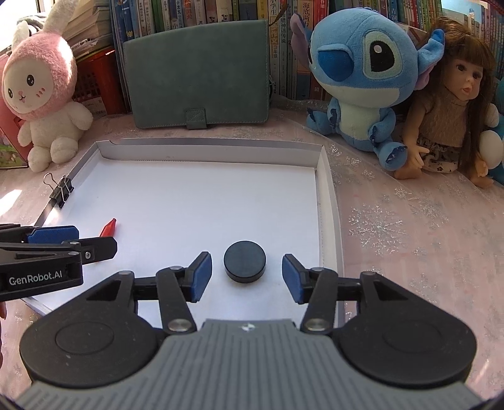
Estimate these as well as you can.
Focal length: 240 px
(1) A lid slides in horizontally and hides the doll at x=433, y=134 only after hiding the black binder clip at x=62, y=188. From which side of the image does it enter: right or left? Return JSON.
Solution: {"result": "left"}
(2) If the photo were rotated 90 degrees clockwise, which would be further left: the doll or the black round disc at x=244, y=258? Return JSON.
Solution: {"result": "the black round disc"}
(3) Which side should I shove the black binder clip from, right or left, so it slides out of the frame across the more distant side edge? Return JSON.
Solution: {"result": "left"}
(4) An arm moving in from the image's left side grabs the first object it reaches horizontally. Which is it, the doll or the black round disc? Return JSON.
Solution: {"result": "the black round disc"}
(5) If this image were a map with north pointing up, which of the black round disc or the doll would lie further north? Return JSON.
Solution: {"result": "the doll"}
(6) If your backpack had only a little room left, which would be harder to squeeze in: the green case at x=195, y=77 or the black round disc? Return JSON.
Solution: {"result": "the green case"}
